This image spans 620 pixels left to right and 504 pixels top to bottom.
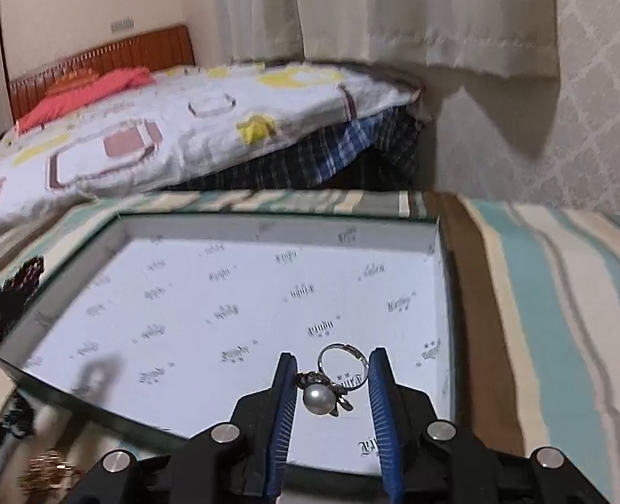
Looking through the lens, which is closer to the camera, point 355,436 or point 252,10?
point 355,436

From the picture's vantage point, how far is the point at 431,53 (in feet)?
2.48

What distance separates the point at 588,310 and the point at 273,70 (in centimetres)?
113.3

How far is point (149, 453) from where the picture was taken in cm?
16.9

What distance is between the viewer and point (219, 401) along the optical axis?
198mm

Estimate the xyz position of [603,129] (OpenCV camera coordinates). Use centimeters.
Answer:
(56.8, -25.4, 50.8)

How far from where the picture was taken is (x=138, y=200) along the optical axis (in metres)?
0.50

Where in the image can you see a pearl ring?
[326, 389]

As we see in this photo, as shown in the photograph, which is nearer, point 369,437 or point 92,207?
point 369,437

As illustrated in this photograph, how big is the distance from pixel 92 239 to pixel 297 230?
21.5cm

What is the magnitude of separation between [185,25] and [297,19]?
66.33 inches

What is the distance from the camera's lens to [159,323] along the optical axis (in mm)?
259

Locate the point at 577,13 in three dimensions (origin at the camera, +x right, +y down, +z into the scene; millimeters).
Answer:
(501, -475, 439)

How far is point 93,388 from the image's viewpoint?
0.21 m

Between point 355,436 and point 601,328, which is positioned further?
point 601,328

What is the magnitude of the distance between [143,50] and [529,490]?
9.379 feet

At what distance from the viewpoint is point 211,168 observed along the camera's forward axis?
2.283 ft

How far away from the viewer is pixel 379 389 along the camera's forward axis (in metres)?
0.09
